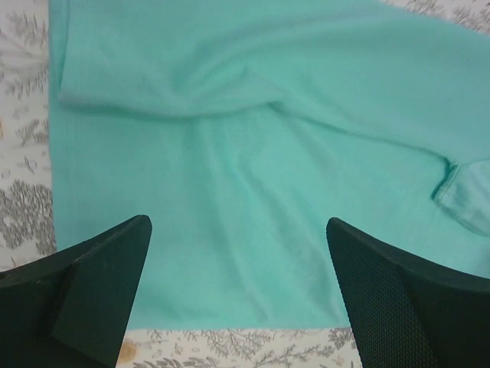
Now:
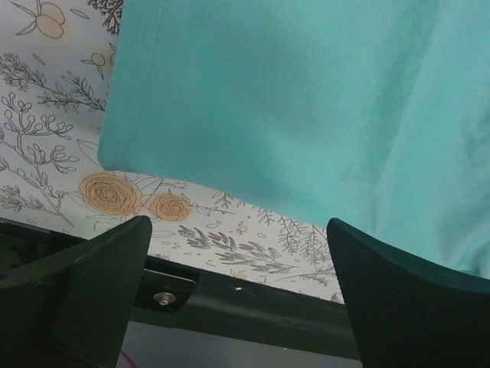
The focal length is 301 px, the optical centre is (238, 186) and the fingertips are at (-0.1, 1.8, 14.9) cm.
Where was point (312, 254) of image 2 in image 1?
[242, 351]
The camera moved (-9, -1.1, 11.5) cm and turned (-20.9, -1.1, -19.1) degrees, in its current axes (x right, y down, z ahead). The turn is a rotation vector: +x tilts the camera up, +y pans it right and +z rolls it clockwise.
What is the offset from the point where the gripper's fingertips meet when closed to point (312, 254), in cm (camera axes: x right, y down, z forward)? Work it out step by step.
Same point in image 1: (242, 351)
Lens distortion: small
Without the rotation = (242, 351) rotated by (20.9, 1.1, 19.1) degrees = (216, 223)
Disparity in x = 216 - 312 = -96 px
Pixels from centre = 216 - 238 = -22 px
Depth = (focal length × move right - pixels from centre × move ahead) / disparity = (301 × (-9) - (-22) × 11.5) / (-96) = (-2709 - (-253)) / (-96) = -2456 / (-96) = 25.6 cm
Right of the camera = (x - centre x) × depth / focal length = (312 - 238) × 25.6 / 301 = 6.3 cm
Down from the camera = (y - centre y) × depth / focal length = (254 - 186) × 25.6 / 301 = 5.8 cm
From the fingertips = (right, down, depth) - fingertips = (6.3, 5.8, 25.6) - (-0.1, 1.8, 14.9) = (6.4, 4.0, 10.7) cm
Between the fingers? no
